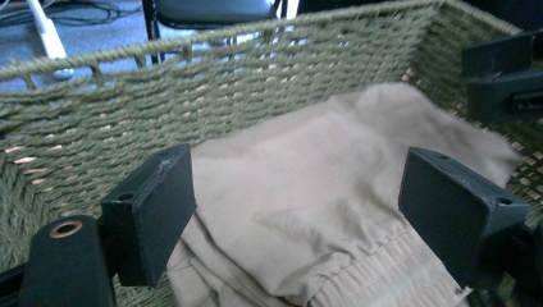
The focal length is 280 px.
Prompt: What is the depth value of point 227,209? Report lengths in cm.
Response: About 18.9 centimeters from the camera.

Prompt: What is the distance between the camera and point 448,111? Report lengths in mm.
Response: Somewhere near 307 millimeters.

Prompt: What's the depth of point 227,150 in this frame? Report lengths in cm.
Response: It's about 21.6 centimeters away.

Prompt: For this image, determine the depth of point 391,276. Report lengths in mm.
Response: Around 161 millimeters.

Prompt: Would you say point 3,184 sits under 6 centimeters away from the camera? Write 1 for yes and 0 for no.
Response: 0

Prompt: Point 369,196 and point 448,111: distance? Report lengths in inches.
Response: Looks like 6.8 inches.

